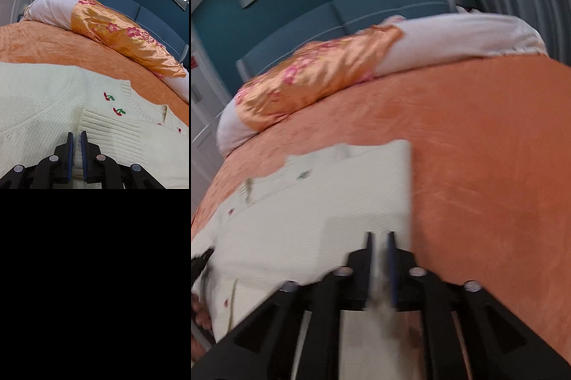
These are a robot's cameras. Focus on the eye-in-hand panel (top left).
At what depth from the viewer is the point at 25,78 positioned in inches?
5.76

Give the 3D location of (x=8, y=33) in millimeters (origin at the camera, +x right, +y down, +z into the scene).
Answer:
(-293, -238, 281)

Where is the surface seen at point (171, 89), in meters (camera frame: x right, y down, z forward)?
(0.486, -0.043, 0.597)

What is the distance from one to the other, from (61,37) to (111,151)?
16.95 inches

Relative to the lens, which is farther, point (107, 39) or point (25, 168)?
point (107, 39)

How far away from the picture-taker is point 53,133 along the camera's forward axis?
108 mm

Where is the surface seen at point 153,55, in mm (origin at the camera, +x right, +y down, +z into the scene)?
(325, -217, 540)

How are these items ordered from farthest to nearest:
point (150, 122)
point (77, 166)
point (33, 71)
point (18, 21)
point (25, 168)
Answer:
1. point (18, 21)
2. point (150, 122)
3. point (33, 71)
4. point (77, 166)
5. point (25, 168)

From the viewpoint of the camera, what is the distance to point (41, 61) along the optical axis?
0.685 feet

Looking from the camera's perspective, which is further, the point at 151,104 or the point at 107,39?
the point at 107,39

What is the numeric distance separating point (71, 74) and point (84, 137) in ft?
0.382

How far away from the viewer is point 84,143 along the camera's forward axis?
0.095 m

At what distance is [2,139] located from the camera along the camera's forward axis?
0.074 metres

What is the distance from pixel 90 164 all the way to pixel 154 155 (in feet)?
0.438

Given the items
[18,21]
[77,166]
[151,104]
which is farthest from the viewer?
[18,21]

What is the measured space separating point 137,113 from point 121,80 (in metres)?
0.082

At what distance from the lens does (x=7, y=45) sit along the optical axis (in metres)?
0.210

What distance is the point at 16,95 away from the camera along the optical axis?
0.119m

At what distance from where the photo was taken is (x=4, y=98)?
106mm

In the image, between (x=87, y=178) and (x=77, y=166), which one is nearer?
(x=87, y=178)

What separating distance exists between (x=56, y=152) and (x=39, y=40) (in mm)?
335

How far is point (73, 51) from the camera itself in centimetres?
31.7

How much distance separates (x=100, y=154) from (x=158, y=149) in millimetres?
139
